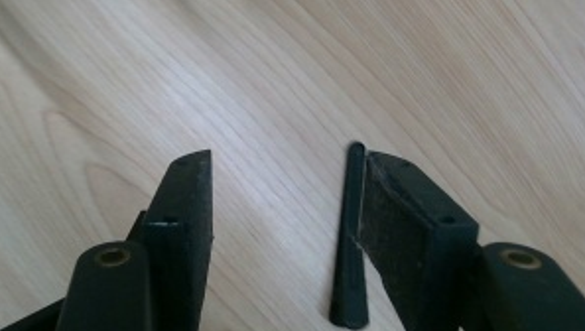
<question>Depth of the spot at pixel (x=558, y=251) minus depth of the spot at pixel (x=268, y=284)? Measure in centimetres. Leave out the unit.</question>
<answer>3.4</answer>
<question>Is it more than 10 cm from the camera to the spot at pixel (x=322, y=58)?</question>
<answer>Yes.</answer>
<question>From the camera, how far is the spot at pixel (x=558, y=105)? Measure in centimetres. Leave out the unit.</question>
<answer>22.5</answer>
